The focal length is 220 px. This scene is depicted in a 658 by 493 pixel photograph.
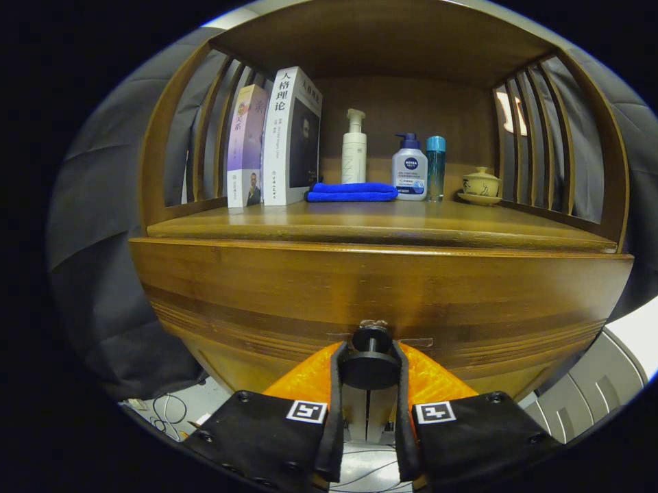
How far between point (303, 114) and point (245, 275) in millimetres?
327

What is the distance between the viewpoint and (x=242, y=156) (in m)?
0.294

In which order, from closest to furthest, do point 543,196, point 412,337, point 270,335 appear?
1. point 412,337
2. point 270,335
3. point 543,196

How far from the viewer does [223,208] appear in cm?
32.4

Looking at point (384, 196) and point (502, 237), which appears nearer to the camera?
point (502, 237)

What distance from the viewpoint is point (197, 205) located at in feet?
0.966

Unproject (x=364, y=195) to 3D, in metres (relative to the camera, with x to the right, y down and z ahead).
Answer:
(0.050, -0.086, 0.314)

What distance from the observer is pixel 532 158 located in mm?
223

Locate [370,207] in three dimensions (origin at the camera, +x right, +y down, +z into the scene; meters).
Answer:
(0.045, -0.050, 0.239)

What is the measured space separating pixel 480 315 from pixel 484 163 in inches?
18.07

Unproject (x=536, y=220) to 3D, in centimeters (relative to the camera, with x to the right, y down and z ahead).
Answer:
(25.0, -4.0, 17.9)

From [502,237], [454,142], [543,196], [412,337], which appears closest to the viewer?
[502,237]

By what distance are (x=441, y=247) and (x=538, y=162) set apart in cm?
33.6

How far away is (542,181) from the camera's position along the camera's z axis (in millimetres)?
216

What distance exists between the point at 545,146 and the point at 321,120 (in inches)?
18.66

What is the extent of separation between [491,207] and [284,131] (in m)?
0.374

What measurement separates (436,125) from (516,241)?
44.2 centimetres

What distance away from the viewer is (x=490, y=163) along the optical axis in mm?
377

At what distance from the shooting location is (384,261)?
0.123m

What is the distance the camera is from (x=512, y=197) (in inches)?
12.78

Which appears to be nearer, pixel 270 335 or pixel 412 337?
pixel 412 337

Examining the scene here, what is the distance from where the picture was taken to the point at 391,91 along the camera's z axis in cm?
38.9

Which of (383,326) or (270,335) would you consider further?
(270,335)
